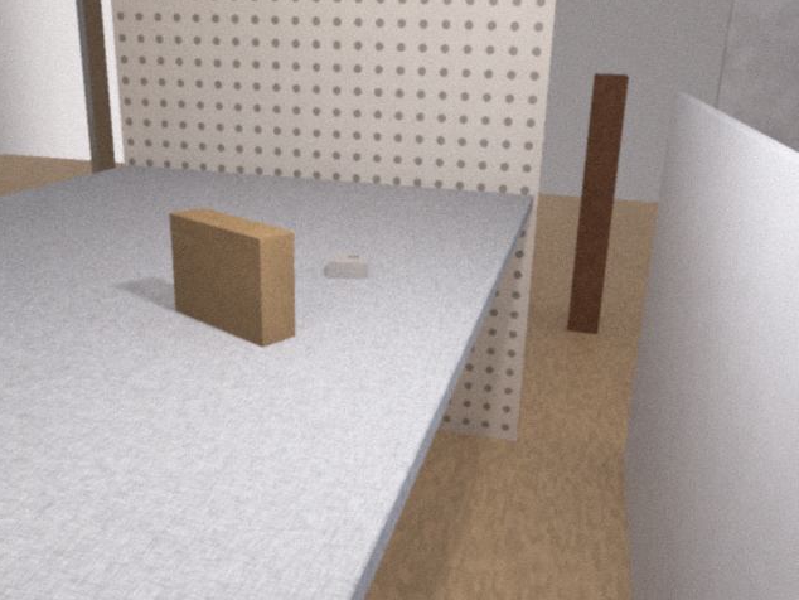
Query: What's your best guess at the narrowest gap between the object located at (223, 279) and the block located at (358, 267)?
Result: 195mm
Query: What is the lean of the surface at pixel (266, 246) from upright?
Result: 0°
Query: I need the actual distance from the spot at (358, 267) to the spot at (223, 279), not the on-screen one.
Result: 284mm
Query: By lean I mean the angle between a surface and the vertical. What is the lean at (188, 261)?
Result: 0°
